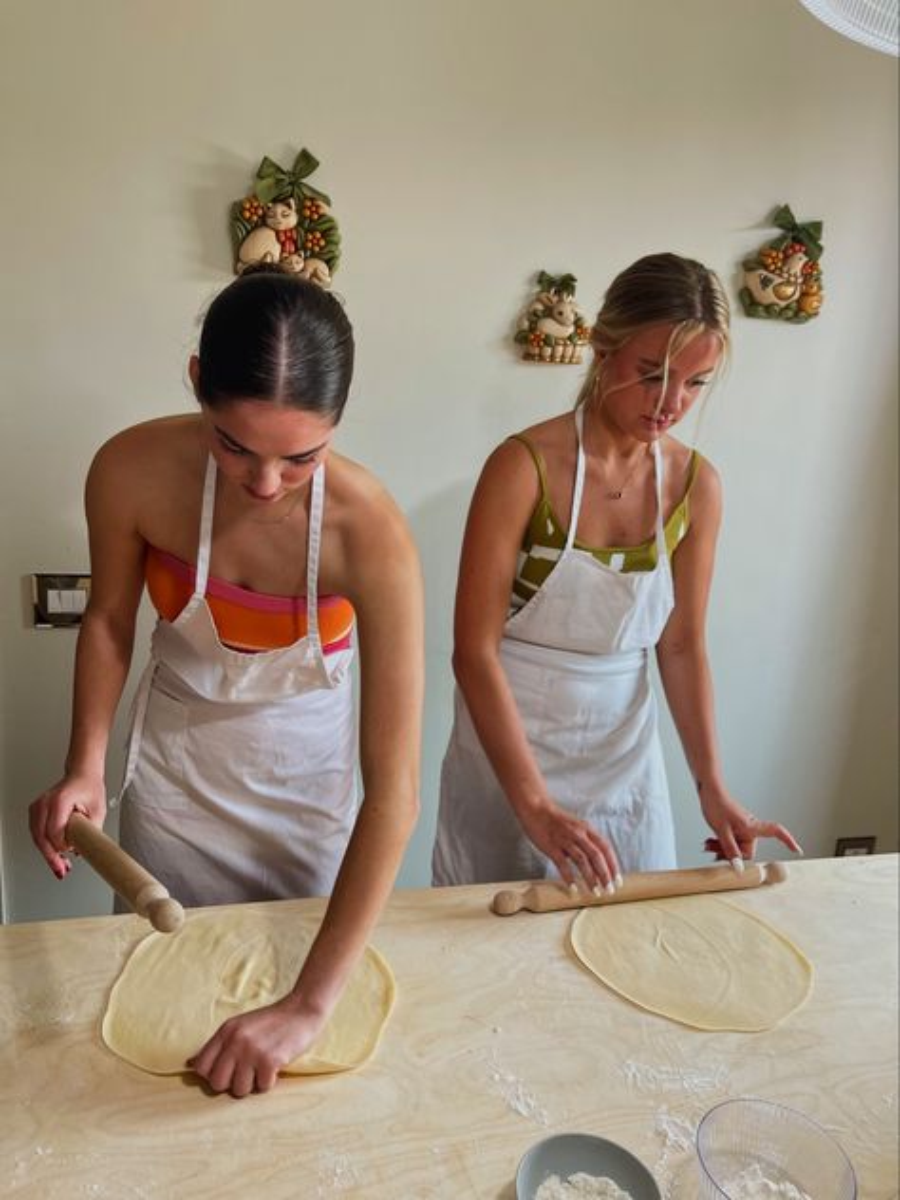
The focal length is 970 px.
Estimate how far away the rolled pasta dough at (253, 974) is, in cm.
98.7
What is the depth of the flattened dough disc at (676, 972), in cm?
111.2
